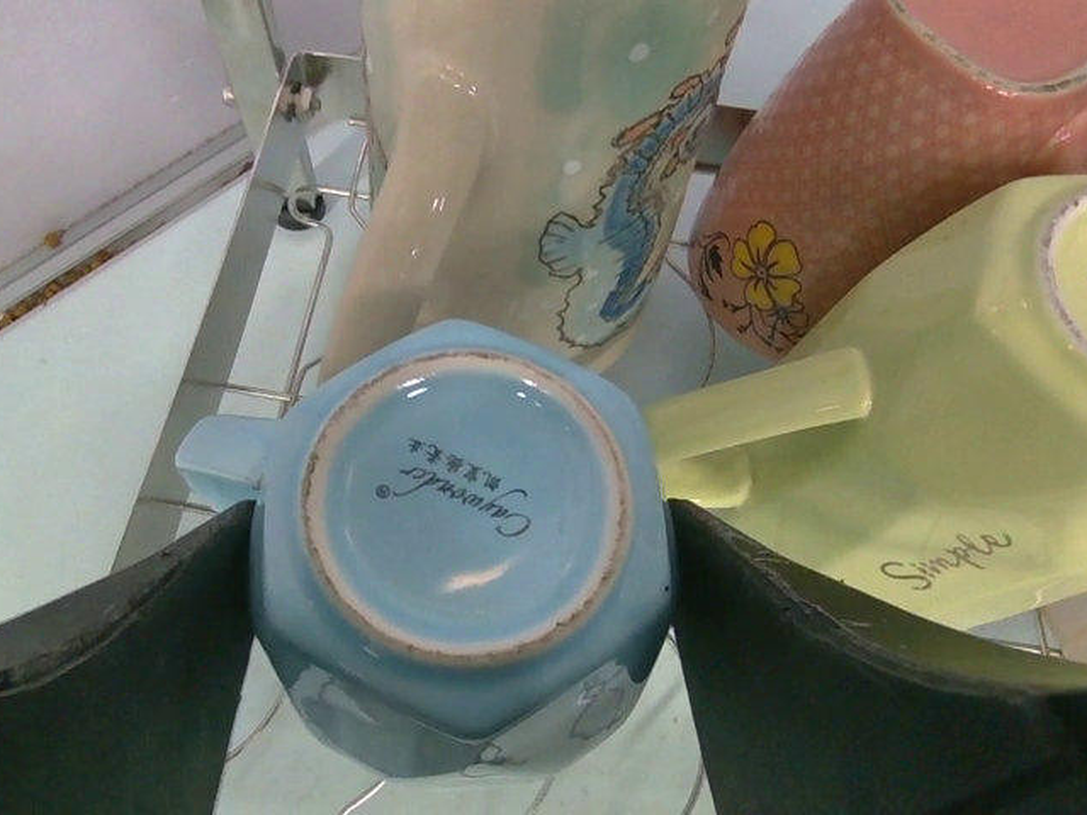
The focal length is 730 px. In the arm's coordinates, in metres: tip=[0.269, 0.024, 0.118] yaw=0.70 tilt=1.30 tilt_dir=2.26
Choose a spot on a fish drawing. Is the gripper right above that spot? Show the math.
Fish drawing: at (629, 228)
Going straight down, the gripper lands at: (461, 497)
Gap right in the image ≈ 0.037 m
Gap up in the image ≈ 0.061 m
Image right, in the arm's axes = (cos(yaw), sin(yaw)) = (cos(0.70), sin(0.70)) = (0.765, 0.644)
Image up, in the arm's axes = (-sin(yaw), cos(yaw)) = (-0.644, 0.765)
Move = gap right * image right + gap up * image up = 0.037 * (0.765, 0.644) + 0.061 * (-0.644, 0.765) = (-0.011, 0.070) m
Goal = tip + move = (0.269, 0.024) + (-0.011, 0.070) = (0.258, 0.094) m
Distance to move = sqrt((-0.011)^2 + 0.070^2) = 0.071 m
Lined up (within 0.02 m)? 0.071 >= 0.02, so no
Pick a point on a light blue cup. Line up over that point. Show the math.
Light blue cup: at (467, 493)
Going straight down, the gripper lands at: (461, 497)
Gap right in the image ≈ 0.000 m
Gap up in the image ≈ -0.013 m
Image right, in the arm's axes = (cos(yaw), sin(yaw)) = (cos(0.70), sin(0.70)) = (0.765, 0.644)
Image up, in the arm's axes = (-sin(yaw), cos(yaw)) = (-0.644, 0.765)
Move = gap right * image right + gap up * image up = 0.000 * (0.765, 0.644) + (-0.013) * (-0.644, 0.765) = (0.008, -0.010) m
Goal = tip + move = (0.269, 0.024) + (0.008, -0.010) = (0.277, 0.014) m
Distance to move = sqrt(0.008^2 + (-0.010)^2) = 0.013 m
Lined up to begin with (within 0.02 m)? 0.013 < 0.02, so yes
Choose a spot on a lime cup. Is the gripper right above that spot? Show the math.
Lime cup: at (1002, 374)
Going straight down, the gripper lands at: (461, 497)
Gap right in the image ≈ 0.089 m
Gap up in the image ≈ 0.010 m
Image right, in the arm's axes = (cos(yaw), sin(yaw)) = (cos(0.70), sin(0.70)) = (0.765, 0.644)
Image up, in the arm's axes = (-sin(yaw), cos(yaw)) = (-0.644, 0.765)
Move = gap right * image right + gap up * image up = 0.089 * (0.765, 0.644) + 0.010 * (-0.644, 0.765) = (0.062, 0.065) m
Goal = tip + move = (0.269, 0.024) + (0.062, 0.065) = (0.331, 0.089) m
Distance to move = sqrt(0.062^2 + 0.065^2) = 0.090 m
Lined up (within 0.02 m)? 0.090 >= 0.02, so no
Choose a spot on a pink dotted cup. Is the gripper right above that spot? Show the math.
Pink dotted cup: at (901, 153)
Going straight down, the gripper lands at: (461, 497)
Gap right in the image ≈ 0.100 m
Gap up in the image ≈ 0.077 m
Image right, in the arm's axes = (cos(yaw), sin(yaw)) = (cos(0.70), sin(0.70)) = (0.765, 0.644)
Image up, in the arm's axes = (-sin(yaw), cos(yaw)) = (-0.644, 0.765)
Move = gap right * image right + gap up * image up = 0.100 * (0.765, 0.644) + 0.077 * (-0.644, 0.765) = (0.027, 0.123) m
Goal = tip + move = (0.269, 0.024) + (0.027, 0.123) = (0.296, 0.147) m
Distance to move = sqrt(0.027^2 + 0.123^2) = 0.126 m
Lined up (within 0.02 m)? 0.126 >= 0.02, so no
